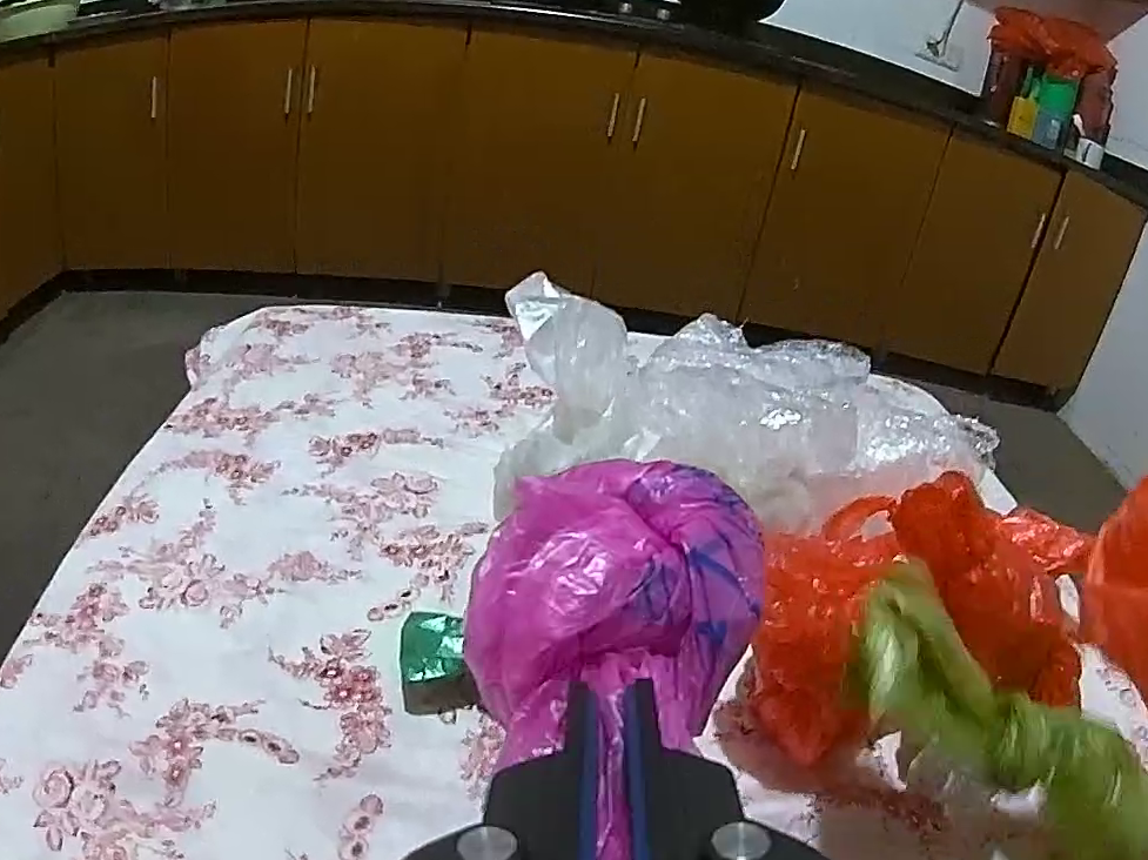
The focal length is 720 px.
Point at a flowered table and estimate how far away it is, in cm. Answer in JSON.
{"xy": [240, 654], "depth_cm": 25.1}
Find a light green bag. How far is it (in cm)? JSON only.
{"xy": [1027, 748], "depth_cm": 18.1}
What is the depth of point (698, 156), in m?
1.499
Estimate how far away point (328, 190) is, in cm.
147.5
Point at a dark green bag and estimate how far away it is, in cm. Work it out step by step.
Position in the image: (434, 660)
Edge pixels: (425, 611), (443, 714)
Apparent size = sqrt((443 - 425)^2 + (714 - 611)^2) = 105 px
Real size: about 3.9 cm
Distance = focal length * real size / apparent size = 720 * 3.9 / 105 = 26.7 cm
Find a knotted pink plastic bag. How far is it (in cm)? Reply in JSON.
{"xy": [616, 584], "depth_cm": 13.5}
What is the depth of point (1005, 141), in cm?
145.6
